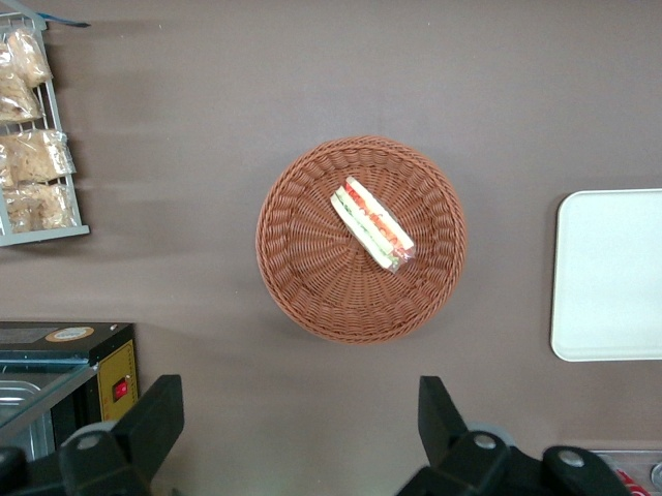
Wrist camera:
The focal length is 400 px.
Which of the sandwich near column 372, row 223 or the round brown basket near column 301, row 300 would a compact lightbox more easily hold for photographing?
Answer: The sandwich
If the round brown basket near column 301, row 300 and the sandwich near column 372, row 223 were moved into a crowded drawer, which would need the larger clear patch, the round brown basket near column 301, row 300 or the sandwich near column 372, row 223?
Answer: The round brown basket
